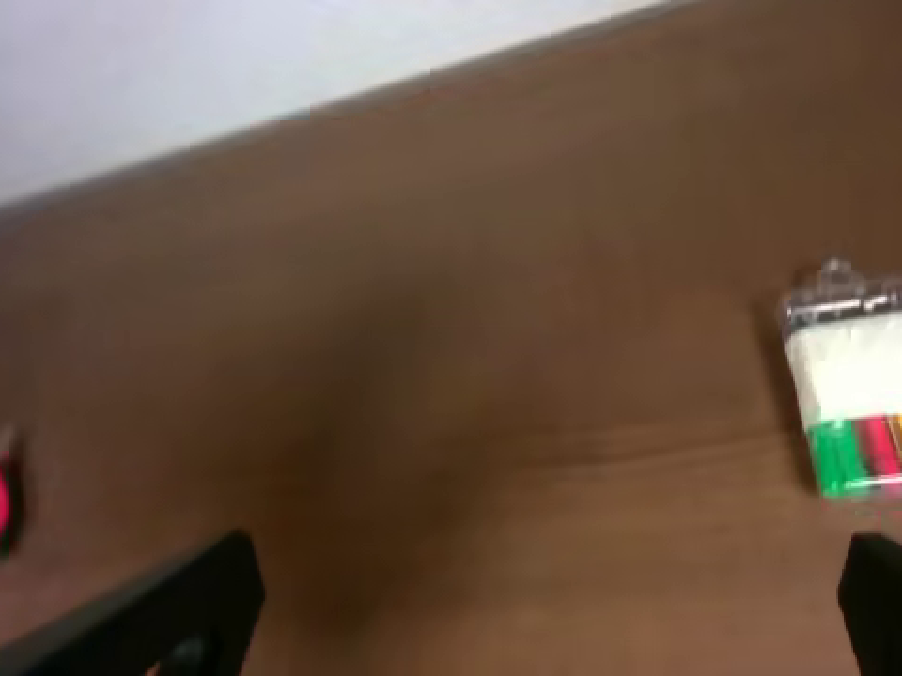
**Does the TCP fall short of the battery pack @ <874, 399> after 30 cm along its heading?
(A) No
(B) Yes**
A

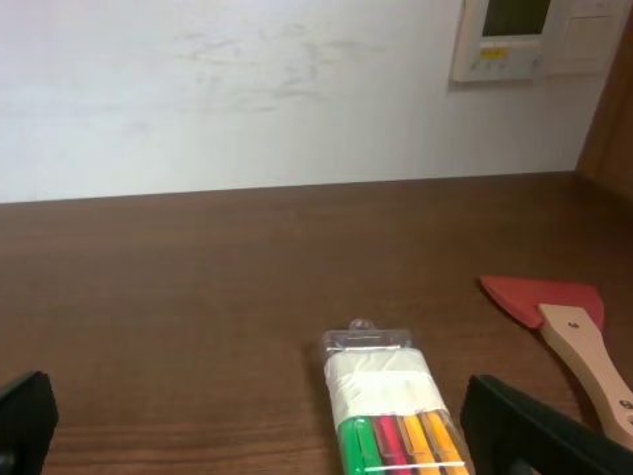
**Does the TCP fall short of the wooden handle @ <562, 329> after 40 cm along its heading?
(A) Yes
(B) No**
B

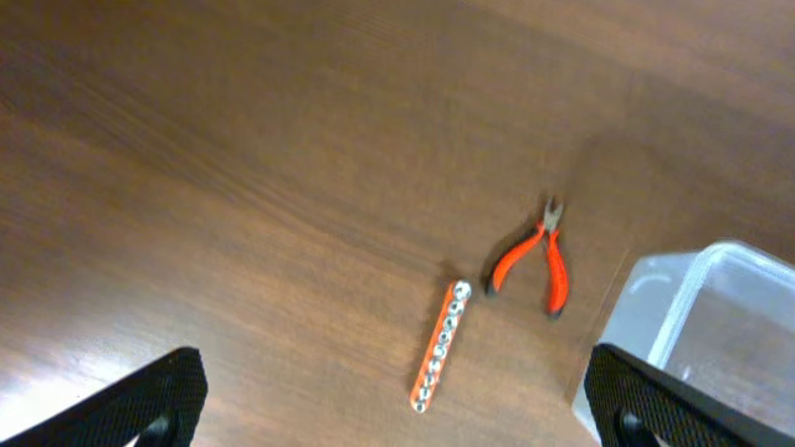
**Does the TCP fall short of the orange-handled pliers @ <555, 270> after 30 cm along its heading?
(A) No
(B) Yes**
A

